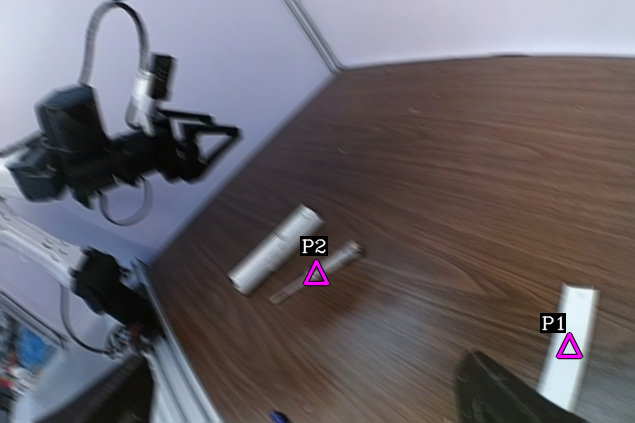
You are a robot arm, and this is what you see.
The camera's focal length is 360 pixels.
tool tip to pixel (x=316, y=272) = 34.4 centimetres.
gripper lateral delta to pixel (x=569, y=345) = Right: 20.9 centimetres.
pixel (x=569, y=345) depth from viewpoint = 20.9 centimetres.
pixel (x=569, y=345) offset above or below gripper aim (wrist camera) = Down: 11.0 centimetres.
